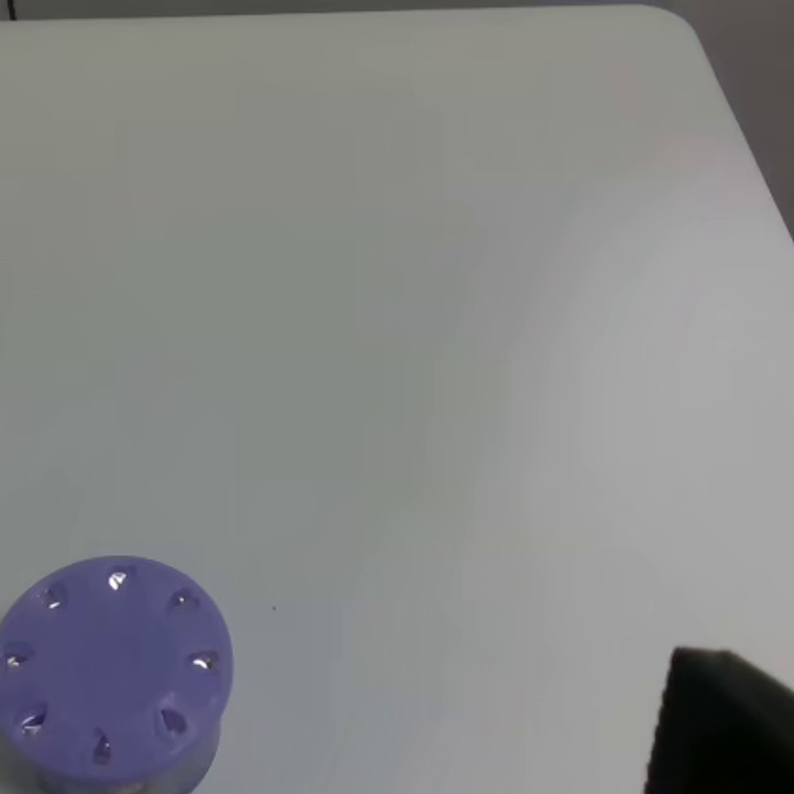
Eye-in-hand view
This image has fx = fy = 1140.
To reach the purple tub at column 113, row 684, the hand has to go left.
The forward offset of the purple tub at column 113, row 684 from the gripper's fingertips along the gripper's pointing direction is 19 cm.
